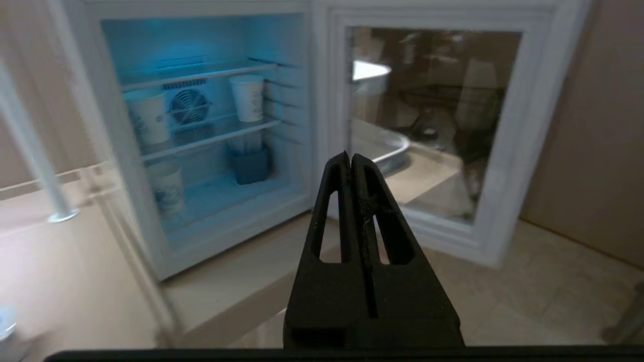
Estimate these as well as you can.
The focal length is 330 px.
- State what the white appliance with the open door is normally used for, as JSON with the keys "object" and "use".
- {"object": "mini fridge", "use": "keeping food and drinks cold"}
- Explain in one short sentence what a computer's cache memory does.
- It keeps frequently used data close to the processor so it can be reached quickly.
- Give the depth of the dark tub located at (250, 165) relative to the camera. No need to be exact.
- 75 cm from the camera.
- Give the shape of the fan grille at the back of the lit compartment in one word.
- Round
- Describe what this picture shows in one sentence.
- A black gripper points toward a small white fridge with its glass door open, showing cups and a dark blue container on blue-lit shelves.
